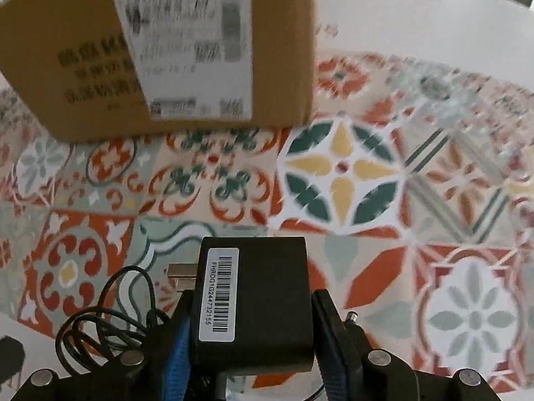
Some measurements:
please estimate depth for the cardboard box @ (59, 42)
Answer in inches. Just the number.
5.8
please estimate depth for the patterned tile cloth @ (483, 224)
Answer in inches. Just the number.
7.0
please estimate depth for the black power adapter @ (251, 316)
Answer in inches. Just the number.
3.9
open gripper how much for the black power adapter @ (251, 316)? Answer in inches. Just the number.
1.6
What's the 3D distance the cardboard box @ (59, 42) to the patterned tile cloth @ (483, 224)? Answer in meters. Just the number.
0.308
